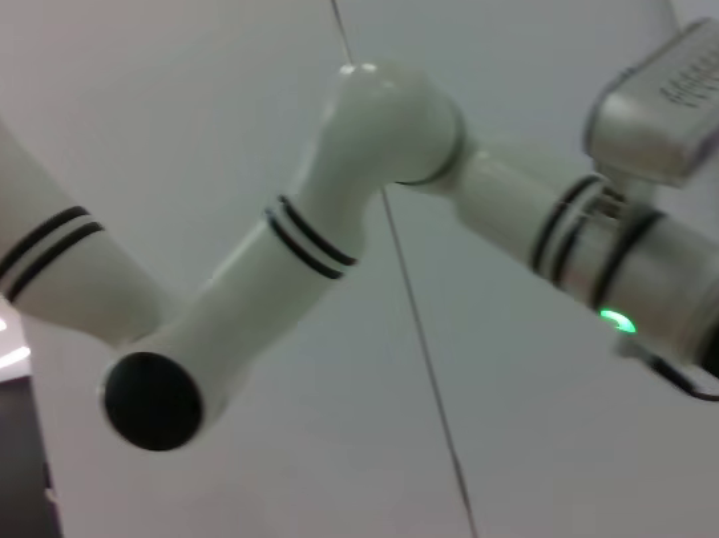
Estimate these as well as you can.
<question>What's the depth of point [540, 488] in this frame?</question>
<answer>Close to 78.6 centimetres.</answer>
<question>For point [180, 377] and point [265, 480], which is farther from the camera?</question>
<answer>It's point [265, 480].</answer>
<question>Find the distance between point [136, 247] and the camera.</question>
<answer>That's 78.3 centimetres.</answer>
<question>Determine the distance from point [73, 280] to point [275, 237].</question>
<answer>roughly 12.1 centimetres</answer>
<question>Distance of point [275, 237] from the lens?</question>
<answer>46.7 centimetres.</answer>
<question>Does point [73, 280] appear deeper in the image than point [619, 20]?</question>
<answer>nope</answer>
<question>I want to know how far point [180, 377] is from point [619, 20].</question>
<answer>About 64.5 centimetres.</answer>
